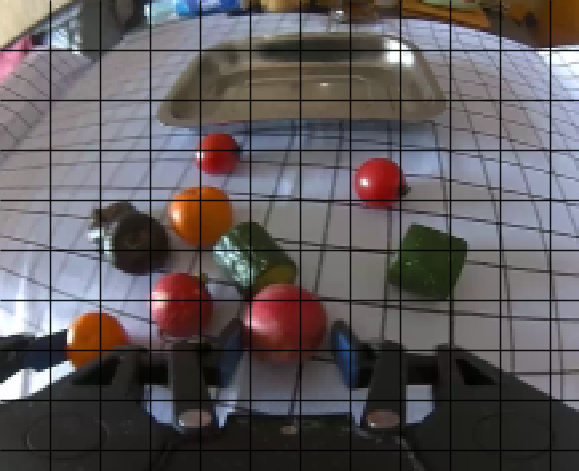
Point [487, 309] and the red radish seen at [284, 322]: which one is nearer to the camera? Should be the red radish seen at [284, 322].
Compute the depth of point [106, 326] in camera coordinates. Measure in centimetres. About 15.5 cm.
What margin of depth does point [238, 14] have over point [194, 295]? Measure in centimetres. Point [238, 14] is 32.8 cm farther back.
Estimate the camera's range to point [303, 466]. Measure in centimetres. Depth: 4.3 cm.
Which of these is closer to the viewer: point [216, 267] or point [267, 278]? point [267, 278]
